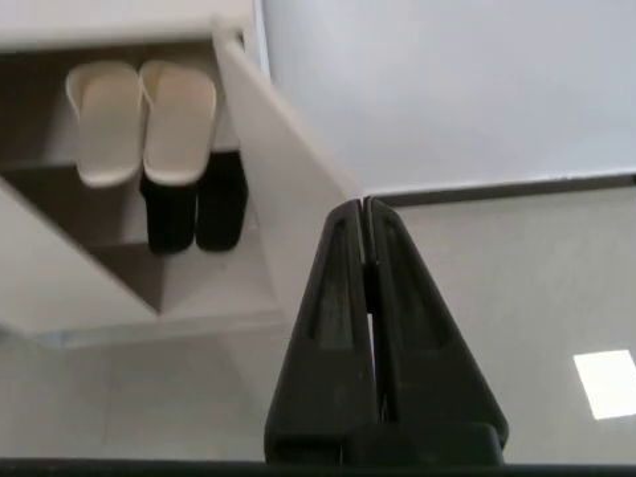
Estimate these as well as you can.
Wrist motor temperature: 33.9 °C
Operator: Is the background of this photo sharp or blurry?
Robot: The background is somewhat blurry.
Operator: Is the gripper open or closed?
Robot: The gripper is closed, with its finger tips together.
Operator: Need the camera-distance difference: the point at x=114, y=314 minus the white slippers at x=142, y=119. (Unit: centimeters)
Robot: 36.3
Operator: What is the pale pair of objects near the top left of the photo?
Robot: A pair of slippers
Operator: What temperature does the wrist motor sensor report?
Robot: The wrist motor sensor reports 33.9 °C.
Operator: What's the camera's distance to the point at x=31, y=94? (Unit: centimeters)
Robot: 60.3
